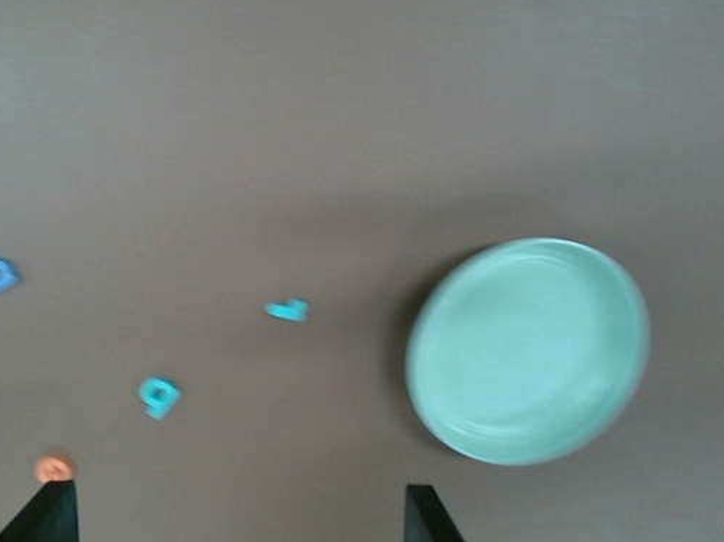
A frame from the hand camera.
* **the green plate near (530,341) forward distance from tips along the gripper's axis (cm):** 30.5
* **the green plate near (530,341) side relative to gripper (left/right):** right
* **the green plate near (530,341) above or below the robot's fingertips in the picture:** above
